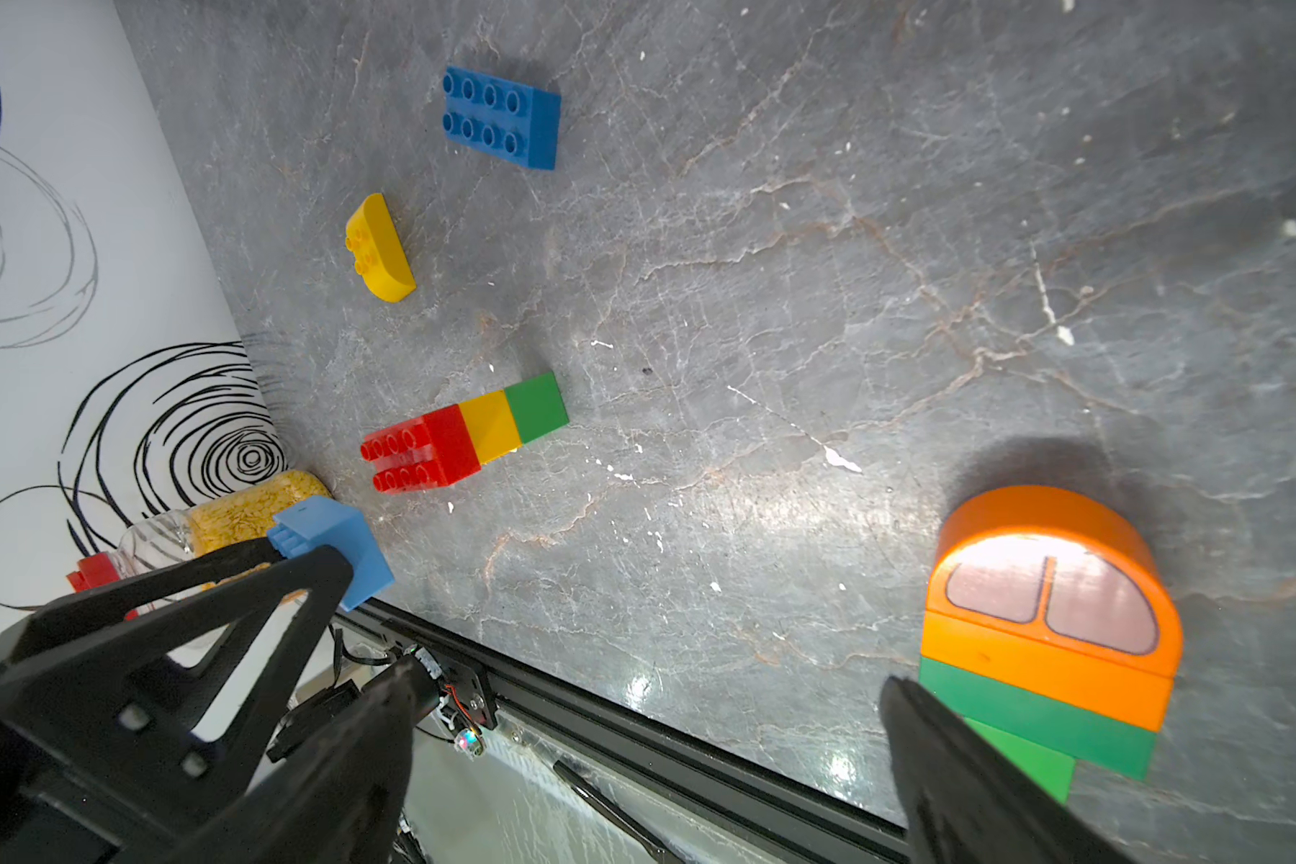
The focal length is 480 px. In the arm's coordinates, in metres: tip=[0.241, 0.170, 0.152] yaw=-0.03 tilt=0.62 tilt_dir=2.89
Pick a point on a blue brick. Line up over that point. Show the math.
Blue brick: at (502, 115)
Spot straight below the gripper: (846, 460)
Error right in the picture ≈ -0.173 m
Error up in the picture ≈ 0.137 m
Picture right, in the arm's axes = (cos(yaw), sin(yaw)) = (cos(-0.03), sin(-0.03)) = (1.000, -0.030)
Picture up, in the arm's axes = (-sin(yaw), cos(yaw)) = (0.030, 1.000)
Move = error right * picture right + error up * picture up = -0.173 * (1.000, -0.030) + 0.137 * (0.030, 1.000) = (-0.169, 0.142) m
Goal = tip + move = (0.241, 0.170) + (-0.169, 0.142) = (0.072, 0.312) m
Distance to move = sqrt((-0.169)^2 + 0.142^2) = 0.221 m
Already lined up (within 0.02 m)? 0.221 >= 0.02, so no
